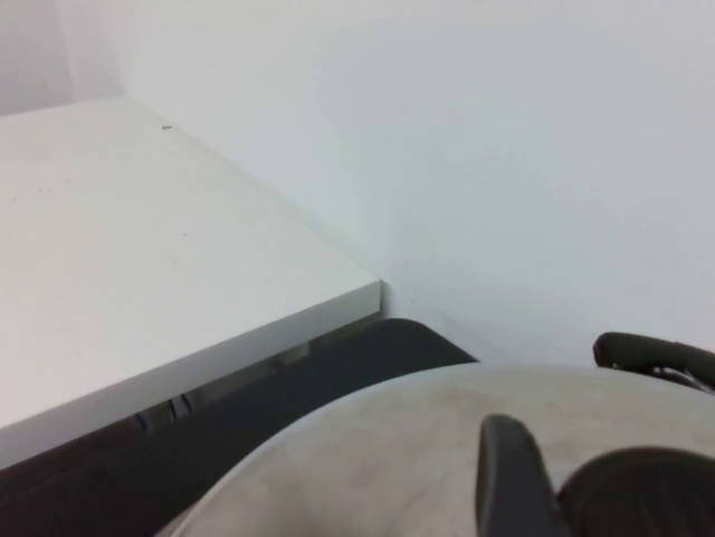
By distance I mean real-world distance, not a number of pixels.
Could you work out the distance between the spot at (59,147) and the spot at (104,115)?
They're about 10.4 centimeters apart.
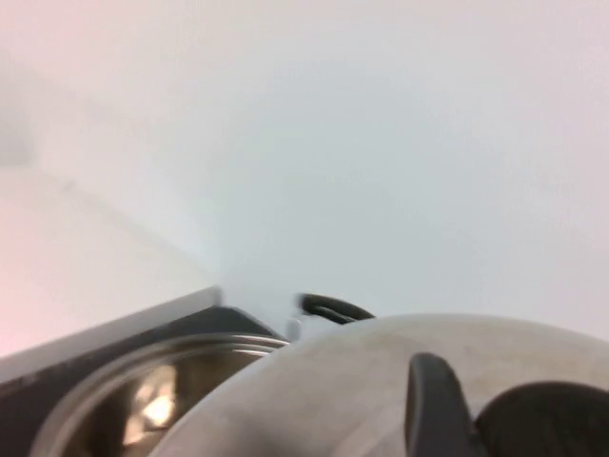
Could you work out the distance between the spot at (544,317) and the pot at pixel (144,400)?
They're about 32.2 centimeters apart.
